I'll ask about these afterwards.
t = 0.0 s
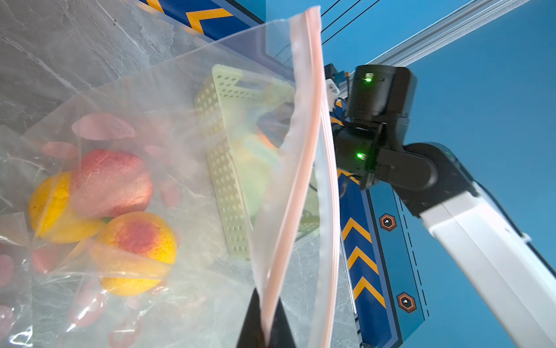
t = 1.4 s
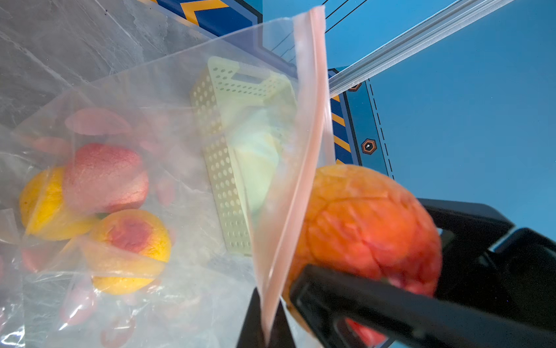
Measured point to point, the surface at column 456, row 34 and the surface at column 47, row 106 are 80.6 centimetres apart.
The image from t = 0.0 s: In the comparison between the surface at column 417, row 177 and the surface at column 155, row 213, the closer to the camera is the surface at column 417, row 177.
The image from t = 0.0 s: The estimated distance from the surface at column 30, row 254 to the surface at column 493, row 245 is 44.7 centimetres.
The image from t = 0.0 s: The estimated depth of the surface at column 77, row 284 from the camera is 22.7 centimetres.
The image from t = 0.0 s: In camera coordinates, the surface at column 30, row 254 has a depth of 20.9 centimetres.
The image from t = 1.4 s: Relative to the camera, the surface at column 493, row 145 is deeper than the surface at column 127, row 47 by 19.3 centimetres.
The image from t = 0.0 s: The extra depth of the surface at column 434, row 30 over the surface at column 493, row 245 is 35.4 centimetres.
